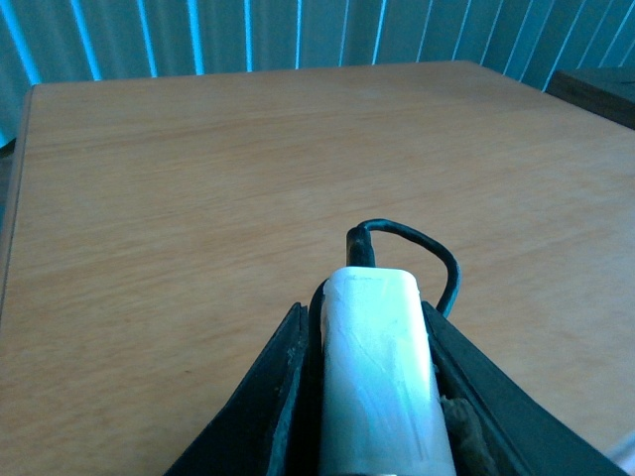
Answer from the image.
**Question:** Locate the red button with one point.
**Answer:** Not found.

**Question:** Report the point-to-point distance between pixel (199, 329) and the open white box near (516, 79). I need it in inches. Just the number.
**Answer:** No open white box visible.

